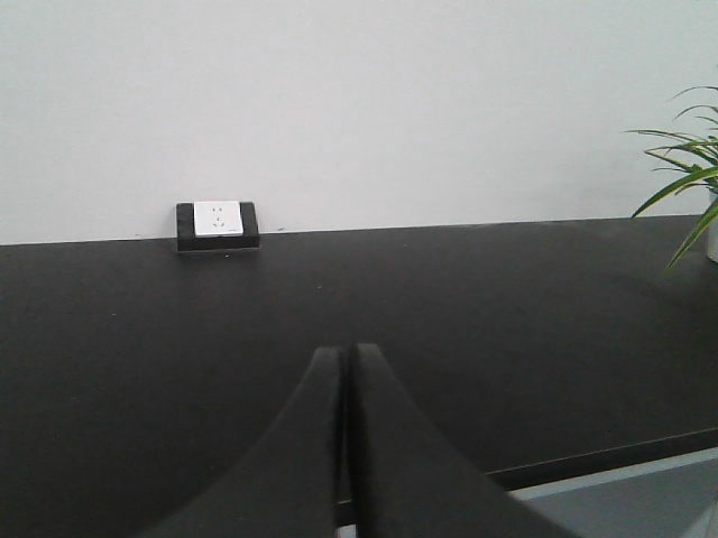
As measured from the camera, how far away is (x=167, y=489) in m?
0.433

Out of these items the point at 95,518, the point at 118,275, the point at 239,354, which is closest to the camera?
the point at 95,518

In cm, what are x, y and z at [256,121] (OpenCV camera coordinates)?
(-16.7, -23.0, 103.5)

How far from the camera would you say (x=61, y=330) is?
0.679m

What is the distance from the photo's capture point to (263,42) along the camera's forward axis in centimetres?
98.9

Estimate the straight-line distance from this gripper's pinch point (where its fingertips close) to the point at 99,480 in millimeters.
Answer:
402

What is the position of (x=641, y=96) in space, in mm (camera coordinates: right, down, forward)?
(666, -334, 1261)

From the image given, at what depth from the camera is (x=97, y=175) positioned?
0.986 m

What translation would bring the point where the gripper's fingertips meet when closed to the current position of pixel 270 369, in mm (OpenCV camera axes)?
(-83, 108, 493)

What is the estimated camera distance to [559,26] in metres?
1.134

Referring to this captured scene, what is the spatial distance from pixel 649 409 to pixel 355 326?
340 millimetres

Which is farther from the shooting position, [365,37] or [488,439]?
[365,37]

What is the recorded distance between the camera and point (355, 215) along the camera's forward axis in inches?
45.54

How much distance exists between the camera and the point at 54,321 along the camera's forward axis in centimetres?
70.2

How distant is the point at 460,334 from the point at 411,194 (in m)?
0.513

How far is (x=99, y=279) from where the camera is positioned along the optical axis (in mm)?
840

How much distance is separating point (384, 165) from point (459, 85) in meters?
0.218

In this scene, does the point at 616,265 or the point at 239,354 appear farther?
the point at 616,265

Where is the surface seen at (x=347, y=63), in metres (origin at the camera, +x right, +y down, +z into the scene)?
(0.003, -0.341, 1.044)

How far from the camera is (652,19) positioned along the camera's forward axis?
1.193 m

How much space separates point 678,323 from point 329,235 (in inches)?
23.97

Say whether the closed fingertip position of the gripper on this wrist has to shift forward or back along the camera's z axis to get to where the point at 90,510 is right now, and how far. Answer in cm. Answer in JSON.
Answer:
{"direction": "forward", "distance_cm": 28.7}

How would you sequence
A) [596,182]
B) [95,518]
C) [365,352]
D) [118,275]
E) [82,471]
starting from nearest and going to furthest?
[365,352] → [95,518] → [82,471] → [118,275] → [596,182]

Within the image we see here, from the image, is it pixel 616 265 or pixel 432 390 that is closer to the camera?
pixel 432 390

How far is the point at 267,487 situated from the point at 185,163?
3.326 feet

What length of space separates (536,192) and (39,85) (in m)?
1.011

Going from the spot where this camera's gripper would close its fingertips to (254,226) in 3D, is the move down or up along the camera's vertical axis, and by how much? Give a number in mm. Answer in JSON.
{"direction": "up", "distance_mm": 63}
